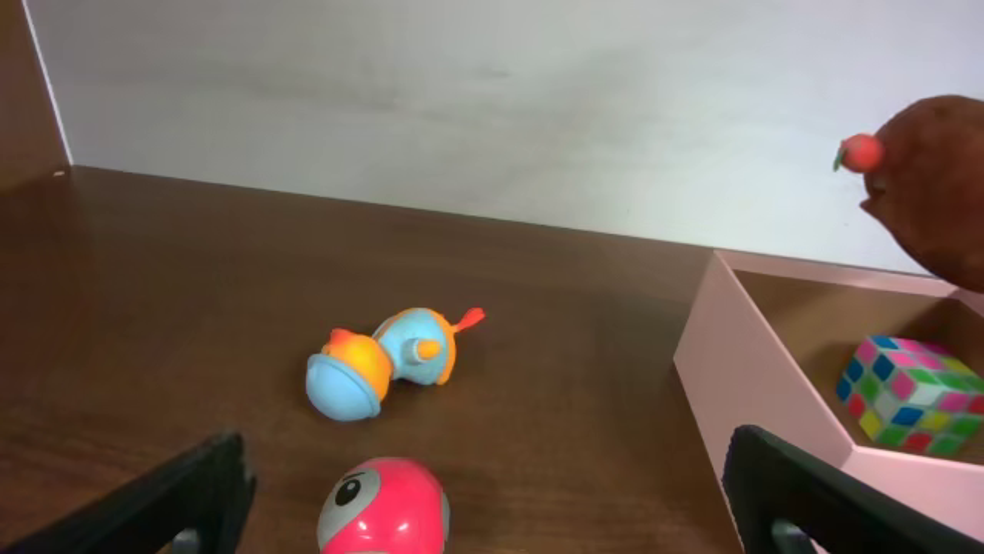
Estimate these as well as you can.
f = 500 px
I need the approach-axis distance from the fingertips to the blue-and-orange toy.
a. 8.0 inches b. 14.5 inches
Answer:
a. 8.0 inches
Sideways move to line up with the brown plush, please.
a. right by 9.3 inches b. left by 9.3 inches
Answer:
a. right by 9.3 inches
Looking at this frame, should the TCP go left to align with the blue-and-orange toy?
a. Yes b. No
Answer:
a. Yes
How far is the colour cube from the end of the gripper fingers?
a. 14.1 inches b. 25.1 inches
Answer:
a. 14.1 inches
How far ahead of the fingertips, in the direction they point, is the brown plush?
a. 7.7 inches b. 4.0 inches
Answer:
a. 7.7 inches
